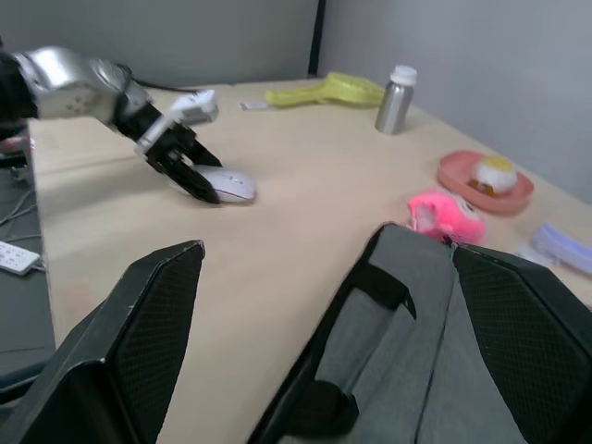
the point at x=550, y=351 depth value (inches): 2.5
lens-to-point at x=427, y=359 distance (inches): 11.1
the point at x=577, y=260 depth (from camera) (inches): 18.1
the point at x=61, y=73 z distance from camera (inches): 13.4
